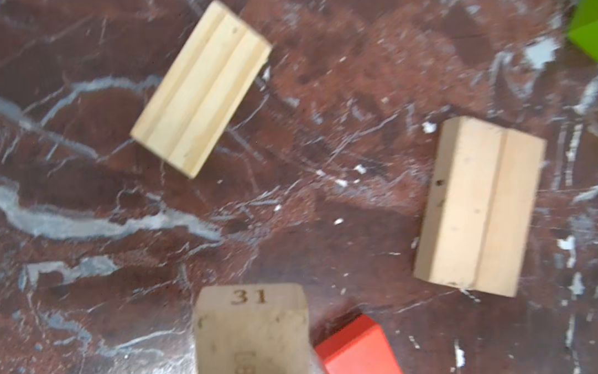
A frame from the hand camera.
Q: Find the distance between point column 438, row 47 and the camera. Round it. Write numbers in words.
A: twenty centimetres
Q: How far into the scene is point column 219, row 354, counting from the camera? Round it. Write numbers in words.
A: eight centimetres
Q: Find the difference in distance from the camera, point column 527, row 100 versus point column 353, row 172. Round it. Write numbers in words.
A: three centimetres
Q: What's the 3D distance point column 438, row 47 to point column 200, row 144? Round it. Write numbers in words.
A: thirteen centimetres
